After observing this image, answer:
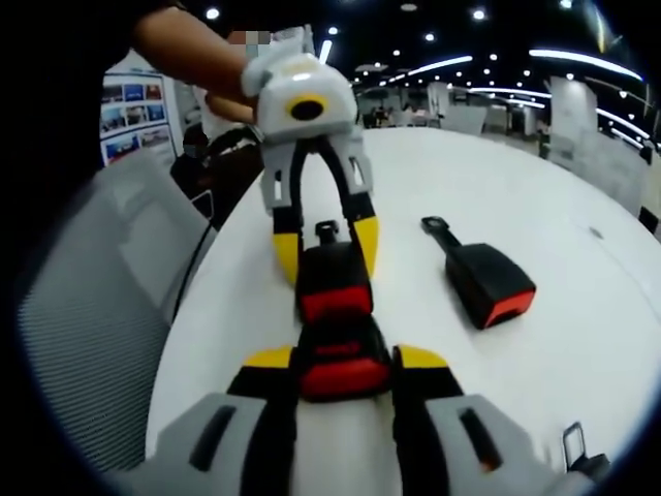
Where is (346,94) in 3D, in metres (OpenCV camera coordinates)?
(0.006, -0.108, 0.121)

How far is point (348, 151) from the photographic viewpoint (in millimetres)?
172

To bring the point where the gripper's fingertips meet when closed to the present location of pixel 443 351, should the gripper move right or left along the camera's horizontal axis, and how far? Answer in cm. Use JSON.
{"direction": "right", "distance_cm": 6.3}

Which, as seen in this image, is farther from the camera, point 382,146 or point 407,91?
point 407,91

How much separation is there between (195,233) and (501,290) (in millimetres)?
357

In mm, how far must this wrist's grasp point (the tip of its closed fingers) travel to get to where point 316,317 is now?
28

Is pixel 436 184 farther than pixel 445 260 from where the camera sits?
Yes

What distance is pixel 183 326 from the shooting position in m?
0.157

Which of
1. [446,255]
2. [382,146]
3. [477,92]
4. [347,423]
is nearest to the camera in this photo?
[347,423]

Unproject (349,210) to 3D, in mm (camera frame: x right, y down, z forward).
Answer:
(9, -34, 174)

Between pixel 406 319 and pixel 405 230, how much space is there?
119 mm

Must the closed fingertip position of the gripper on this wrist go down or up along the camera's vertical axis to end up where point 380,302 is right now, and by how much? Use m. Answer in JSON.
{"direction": "up", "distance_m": 0.024}

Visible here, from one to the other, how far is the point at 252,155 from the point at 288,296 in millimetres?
963

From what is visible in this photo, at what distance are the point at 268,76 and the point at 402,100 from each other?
20.823 feet

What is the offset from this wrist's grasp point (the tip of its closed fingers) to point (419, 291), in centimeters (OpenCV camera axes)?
(6.0, -3.1, 3.5)

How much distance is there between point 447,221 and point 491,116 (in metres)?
6.318

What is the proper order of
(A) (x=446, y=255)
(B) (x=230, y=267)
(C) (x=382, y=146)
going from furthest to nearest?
(C) (x=382, y=146) > (B) (x=230, y=267) > (A) (x=446, y=255)

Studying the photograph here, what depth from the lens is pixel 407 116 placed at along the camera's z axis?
4.569 meters

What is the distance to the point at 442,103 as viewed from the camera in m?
4.333

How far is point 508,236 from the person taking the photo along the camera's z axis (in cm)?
19.8

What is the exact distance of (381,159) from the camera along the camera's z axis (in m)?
0.532

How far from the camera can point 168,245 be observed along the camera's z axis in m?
0.216

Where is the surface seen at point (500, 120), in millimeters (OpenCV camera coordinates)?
(4238, -3447, 3682)

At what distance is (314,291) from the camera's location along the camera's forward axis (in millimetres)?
133

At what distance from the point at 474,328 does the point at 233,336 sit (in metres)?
0.179

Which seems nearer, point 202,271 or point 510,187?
point 202,271

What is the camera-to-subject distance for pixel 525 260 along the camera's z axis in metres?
0.162
